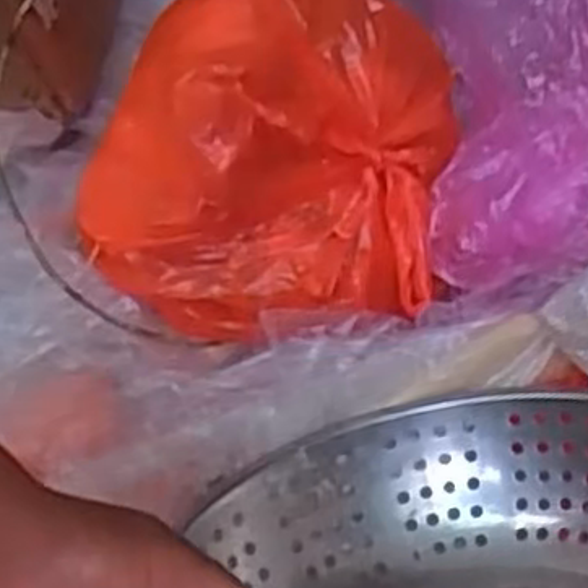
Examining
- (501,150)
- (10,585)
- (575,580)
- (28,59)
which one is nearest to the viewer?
(10,585)

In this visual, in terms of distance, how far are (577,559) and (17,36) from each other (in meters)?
0.499

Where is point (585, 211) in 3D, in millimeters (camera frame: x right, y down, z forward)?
(182, -52, 687)

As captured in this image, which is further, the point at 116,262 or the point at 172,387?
the point at 116,262

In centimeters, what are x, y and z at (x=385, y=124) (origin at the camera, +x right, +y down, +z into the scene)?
(6.1, -11.2, 73.5)

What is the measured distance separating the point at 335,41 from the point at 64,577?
43.8 centimetres

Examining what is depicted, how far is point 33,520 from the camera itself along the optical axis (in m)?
0.394

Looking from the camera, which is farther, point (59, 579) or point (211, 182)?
point (211, 182)

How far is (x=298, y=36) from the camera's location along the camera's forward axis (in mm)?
721

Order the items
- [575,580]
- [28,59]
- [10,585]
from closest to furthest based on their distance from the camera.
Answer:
1. [10,585]
2. [575,580]
3. [28,59]

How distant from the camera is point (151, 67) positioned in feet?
2.425

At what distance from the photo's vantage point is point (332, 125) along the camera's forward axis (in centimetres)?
71.5

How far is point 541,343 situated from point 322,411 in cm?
14.4

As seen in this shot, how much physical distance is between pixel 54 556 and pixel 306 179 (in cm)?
35.9

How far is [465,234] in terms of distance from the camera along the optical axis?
0.677 metres

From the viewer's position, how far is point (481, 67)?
0.770 m

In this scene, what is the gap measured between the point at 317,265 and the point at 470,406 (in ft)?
0.428

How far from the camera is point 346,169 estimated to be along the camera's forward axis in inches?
28.03

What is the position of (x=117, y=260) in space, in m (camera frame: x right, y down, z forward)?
(-0.113, -0.021, 0.733)

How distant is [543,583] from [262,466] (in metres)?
0.179

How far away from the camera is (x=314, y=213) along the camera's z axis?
71.3 centimetres

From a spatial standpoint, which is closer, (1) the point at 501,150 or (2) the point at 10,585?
(2) the point at 10,585

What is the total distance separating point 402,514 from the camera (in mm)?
677
